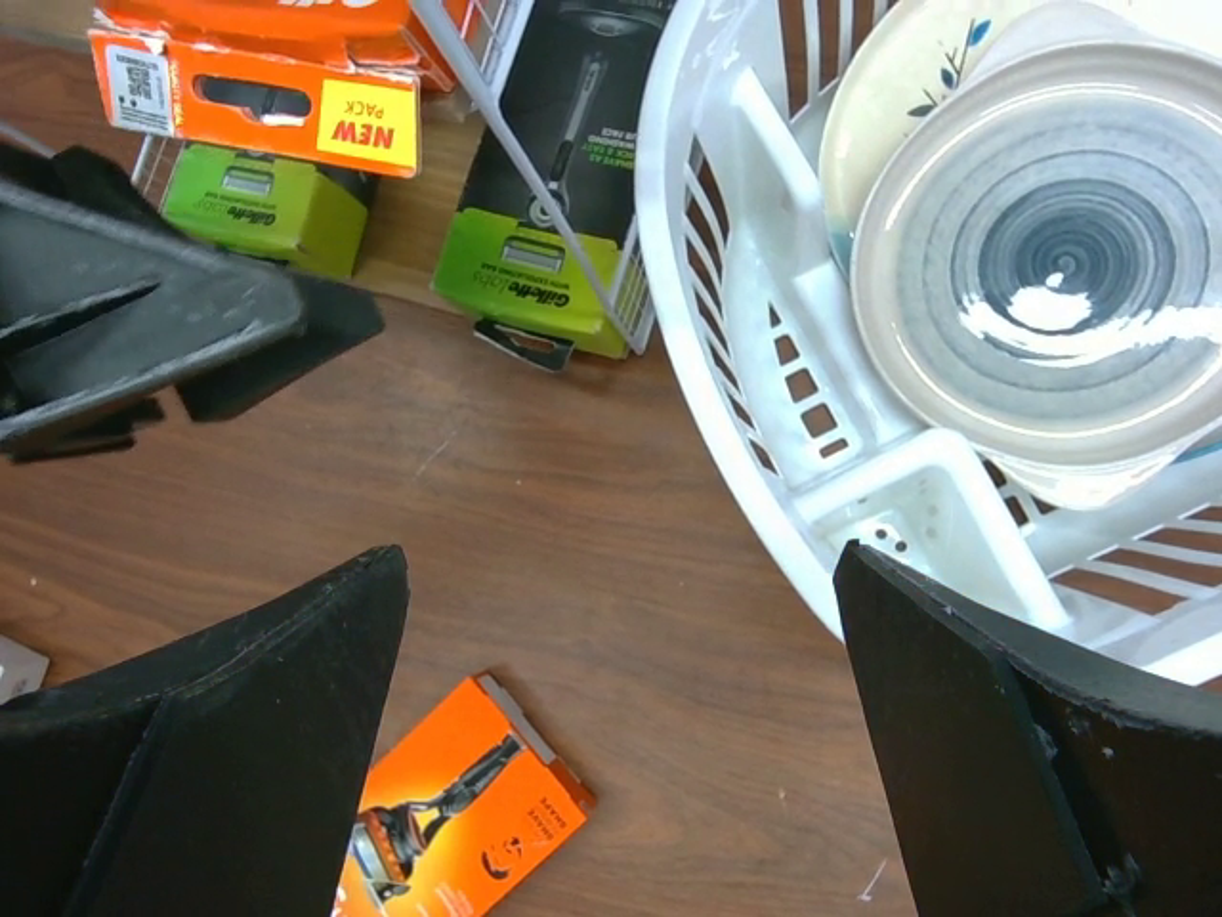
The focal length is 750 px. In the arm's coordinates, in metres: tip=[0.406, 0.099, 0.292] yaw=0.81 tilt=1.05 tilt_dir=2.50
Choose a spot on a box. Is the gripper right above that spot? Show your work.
Box: at (472, 801)
Spot straight below the gripper: (722, 583)
Error right in the picture ~ -0.137 m
Error up in the picture ~ -0.119 m
Picture right, in the arm's axes = (cos(yaw), sin(yaw)) = (cos(0.81), sin(0.81)) = (0.689, 0.724)
Picture up, in the arm's axes = (-sin(yaw), cos(yaw)) = (-0.724, 0.689)
Move = error right * picture right + error up * picture up = -0.137 * (0.689, 0.724) + (-0.119) * (-0.724, 0.689) = (-0.008, -0.181) m
New position = tip + move = (0.406, 0.099) + (-0.008, -0.181) = (0.398, -0.082) m
Distance to move = sqrt((-0.008)**2 + (-0.181)**2) = 0.181 m
Lined up (within 0.02 m)? 0.181 >= 0.02, so no
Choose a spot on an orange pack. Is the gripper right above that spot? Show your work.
Orange pack: at (316, 81)
Spot straight below the gripper: (722, 583)
Error right in the picture ~ -0.078 m
Error up in the picture ~ 0.119 m
Picture right, in the arm's axes = (cos(yaw), sin(yaw)) = (cos(0.81), sin(0.81)) = (0.689, 0.724)
Picture up, in the arm's axes = (-sin(yaw), cos(yaw)) = (-0.724, 0.689)
Move = error right * picture right + error up * picture up = -0.078 * (0.689, 0.724) + 0.119 * (-0.724, 0.689) = (-0.140, 0.026) m
New position = tip + move = (0.406, 0.099) + (-0.140, 0.026) = (0.266, 0.125) m
Distance to move = sqrt((-0.140)**2 + 0.026**2) = 0.142 m
Lined up (within 0.02 m)? 0.142 >= 0.02, so no
